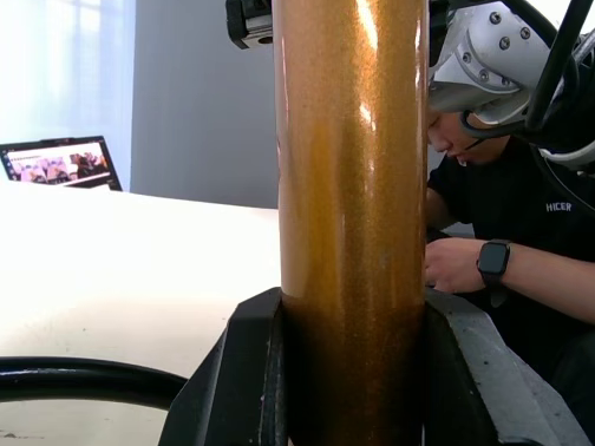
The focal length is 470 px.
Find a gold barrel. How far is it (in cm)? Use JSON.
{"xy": [351, 26], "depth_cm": 7.3}
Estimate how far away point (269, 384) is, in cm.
6.4
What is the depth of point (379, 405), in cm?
7.7
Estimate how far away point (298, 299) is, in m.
0.080
